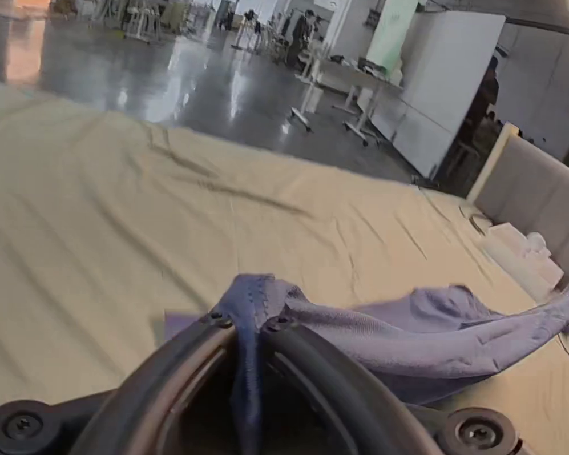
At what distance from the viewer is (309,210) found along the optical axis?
739 millimetres

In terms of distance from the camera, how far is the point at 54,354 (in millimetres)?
272

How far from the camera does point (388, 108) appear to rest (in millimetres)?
3930

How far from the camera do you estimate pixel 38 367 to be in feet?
0.83

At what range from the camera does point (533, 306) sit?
2.383 ft

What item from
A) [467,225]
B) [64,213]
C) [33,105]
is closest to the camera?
[64,213]

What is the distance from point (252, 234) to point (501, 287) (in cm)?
69.0

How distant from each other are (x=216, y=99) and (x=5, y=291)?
3.07 meters

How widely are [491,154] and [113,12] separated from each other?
6454mm

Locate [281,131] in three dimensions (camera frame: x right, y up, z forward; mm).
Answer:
(-22, 878, 2867)

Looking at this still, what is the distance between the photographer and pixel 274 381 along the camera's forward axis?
91 millimetres

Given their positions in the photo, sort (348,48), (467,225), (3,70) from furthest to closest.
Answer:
(348,48), (3,70), (467,225)

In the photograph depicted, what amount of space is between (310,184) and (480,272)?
0.53m

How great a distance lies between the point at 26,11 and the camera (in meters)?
3.61

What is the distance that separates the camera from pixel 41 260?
0.35 m

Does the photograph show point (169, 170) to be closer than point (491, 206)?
Yes

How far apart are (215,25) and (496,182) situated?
20.935ft

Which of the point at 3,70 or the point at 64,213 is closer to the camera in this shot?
the point at 64,213

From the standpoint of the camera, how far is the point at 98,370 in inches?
11.24

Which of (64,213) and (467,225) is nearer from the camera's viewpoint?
(64,213)

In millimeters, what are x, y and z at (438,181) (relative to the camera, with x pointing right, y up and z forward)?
(1528, 401, 2972)

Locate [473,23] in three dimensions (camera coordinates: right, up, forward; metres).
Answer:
(1.939, 1.888, 2.403)

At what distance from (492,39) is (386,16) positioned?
2113mm
